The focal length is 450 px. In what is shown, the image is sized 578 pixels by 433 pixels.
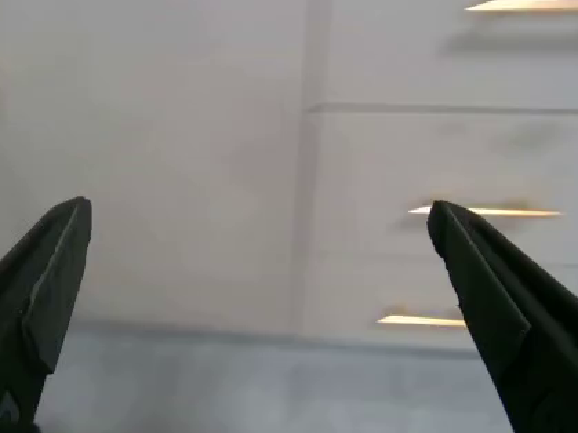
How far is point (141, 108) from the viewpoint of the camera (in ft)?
1.576

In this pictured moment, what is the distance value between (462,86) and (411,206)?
16.6 cm

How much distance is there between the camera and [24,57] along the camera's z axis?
431 mm

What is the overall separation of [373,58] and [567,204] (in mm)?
321

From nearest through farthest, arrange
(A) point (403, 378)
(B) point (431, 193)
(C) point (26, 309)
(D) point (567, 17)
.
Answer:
1. (C) point (26, 309)
2. (D) point (567, 17)
3. (B) point (431, 193)
4. (A) point (403, 378)

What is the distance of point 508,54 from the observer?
0.437m

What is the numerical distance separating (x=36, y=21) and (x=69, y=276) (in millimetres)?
414

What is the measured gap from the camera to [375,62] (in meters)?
0.440

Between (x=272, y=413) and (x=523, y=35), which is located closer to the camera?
(x=523, y=35)

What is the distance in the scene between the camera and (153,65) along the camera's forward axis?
1.446ft

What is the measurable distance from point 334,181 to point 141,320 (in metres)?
0.478

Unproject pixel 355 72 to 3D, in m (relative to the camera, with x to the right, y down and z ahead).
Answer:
(0.061, -0.138, 0.446)

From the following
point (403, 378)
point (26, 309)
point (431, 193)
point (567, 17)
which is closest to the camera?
point (26, 309)

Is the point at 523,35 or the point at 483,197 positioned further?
the point at 483,197

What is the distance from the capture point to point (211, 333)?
2.639ft

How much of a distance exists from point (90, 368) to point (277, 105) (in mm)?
574

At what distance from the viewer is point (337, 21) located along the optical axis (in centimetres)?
40.9

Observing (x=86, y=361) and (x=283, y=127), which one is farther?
(x=86, y=361)

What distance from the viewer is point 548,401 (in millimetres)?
81

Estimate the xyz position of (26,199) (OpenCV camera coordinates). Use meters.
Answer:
(-0.364, -0.025, 0.590)

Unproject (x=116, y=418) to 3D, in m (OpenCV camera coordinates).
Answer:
(-0.276, 0.325, 0.695)

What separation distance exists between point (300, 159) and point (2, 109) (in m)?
0.345

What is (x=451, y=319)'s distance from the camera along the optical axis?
30.37 inches
